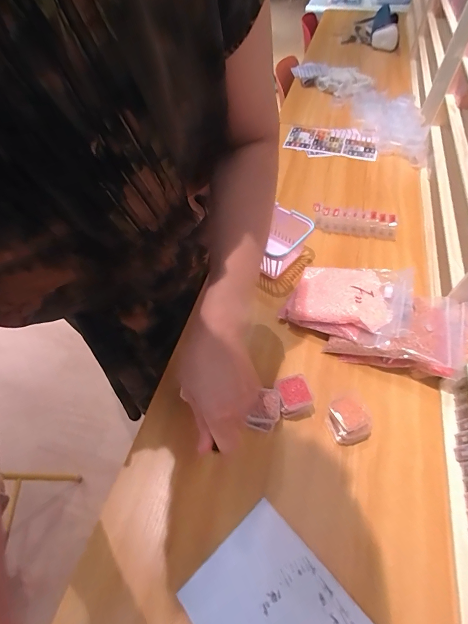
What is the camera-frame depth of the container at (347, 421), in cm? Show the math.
Opposite edges: (349, 396), (349, 445)
Actual size parallel to the image plane: about 7.0 cm
Apparent size = 445 - 396 = 49 px
Focal length: about 310 px
Distance = focal length * actual size / apparent size = 310 * 7.0 / 49 = 44.3 cm
